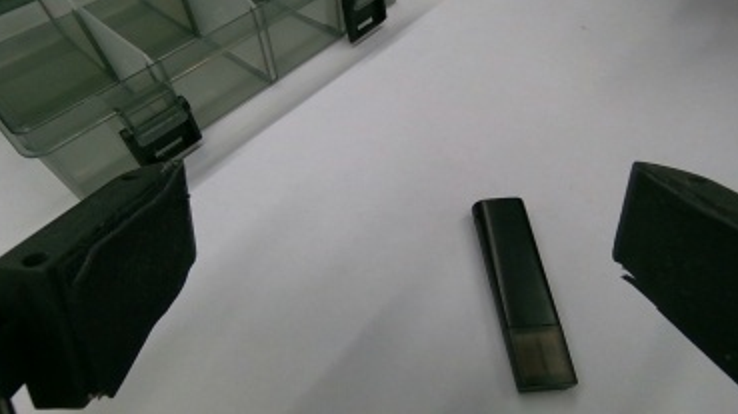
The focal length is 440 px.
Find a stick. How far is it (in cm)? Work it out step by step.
Location: (525, 295)
Edges: (497, 302), (549, 287)
Apparent size = sqrt((549 - 497)^2 + (302 - 287)^2) = 54 px
Real size ≈ 1.7 cm
Depth = focal length * real size / apparent size = 440 * 1.7 / 54 = 13.9 cm
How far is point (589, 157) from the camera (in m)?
0.18
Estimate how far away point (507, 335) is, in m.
0.13
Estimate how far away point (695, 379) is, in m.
0.12
